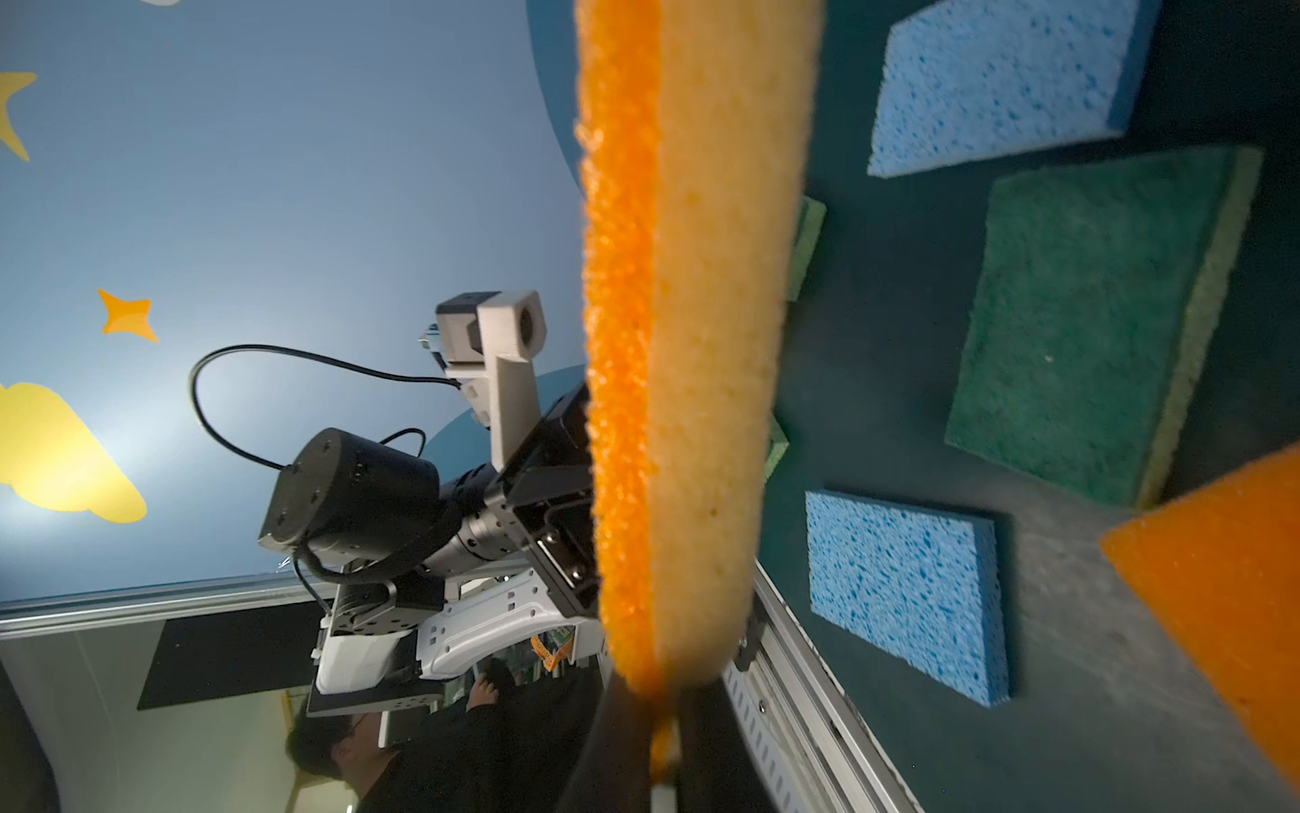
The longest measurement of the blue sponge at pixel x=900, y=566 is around 0.113 meters.
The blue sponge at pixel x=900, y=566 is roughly 0.079 meters across.
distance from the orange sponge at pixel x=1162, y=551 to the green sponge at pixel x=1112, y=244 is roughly 0.098 meters
